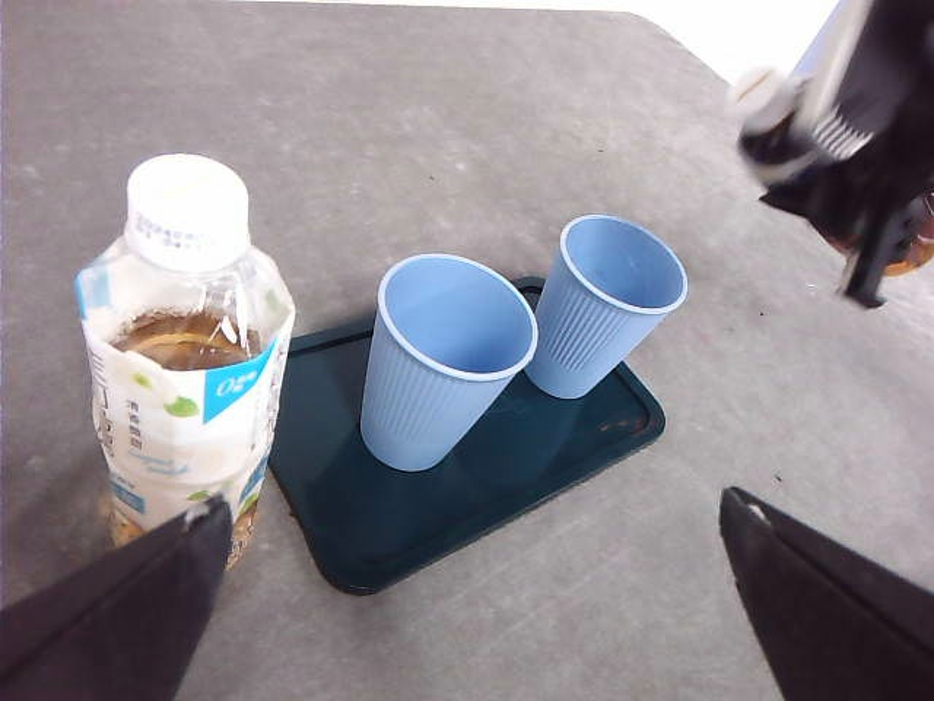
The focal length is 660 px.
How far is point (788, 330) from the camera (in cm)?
62.2
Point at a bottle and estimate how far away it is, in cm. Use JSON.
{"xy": [186, 310], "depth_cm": 19.1}
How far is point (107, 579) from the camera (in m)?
0.091
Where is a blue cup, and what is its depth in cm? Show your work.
Position in the image: (456, 332)
Edge pixels: (436, 463), (466, 259)
Size in the image = sqrt((466 - 436)**2 + (463 - 259)**2) = 206 px
Real size ~ 11.8 cm
Distance from the camera = focal length * real size / size in the image = 660 * 11.8 / 206 = 37.8 cm
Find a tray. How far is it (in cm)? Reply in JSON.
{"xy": [377, 522], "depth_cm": 36.4}
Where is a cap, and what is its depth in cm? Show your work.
Position in the image: (186, 200)
Edge pixels: (187, 154), (187, 270)
Size in the image = 270 - 154 = 116 px
Real size ~ 3.3 cm
Distance from the camera = focal length * real size / size in the image = 660 * 3.3 / 116 = 18.8 cm
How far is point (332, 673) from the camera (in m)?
0.314
